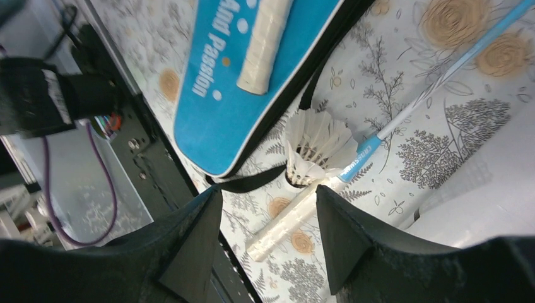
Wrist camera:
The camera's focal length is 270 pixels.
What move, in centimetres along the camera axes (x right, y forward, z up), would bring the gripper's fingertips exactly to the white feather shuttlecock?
(4.7, 10.2, 3.0)
